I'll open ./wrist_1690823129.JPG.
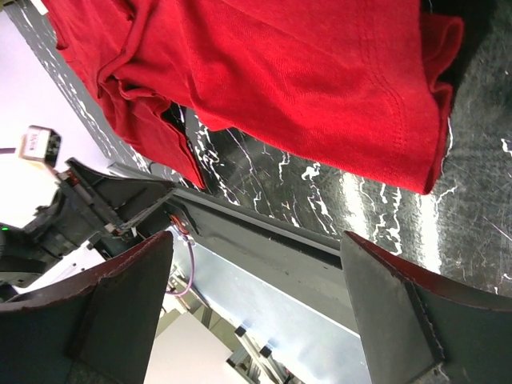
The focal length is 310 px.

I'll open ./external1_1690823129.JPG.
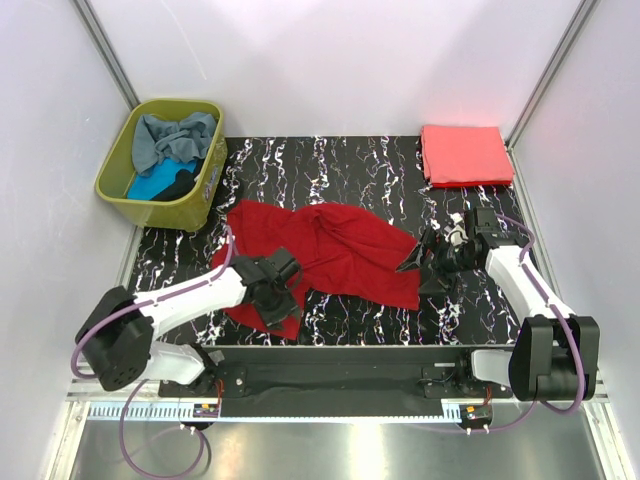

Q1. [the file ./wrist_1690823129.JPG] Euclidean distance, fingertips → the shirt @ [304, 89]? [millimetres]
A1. 103

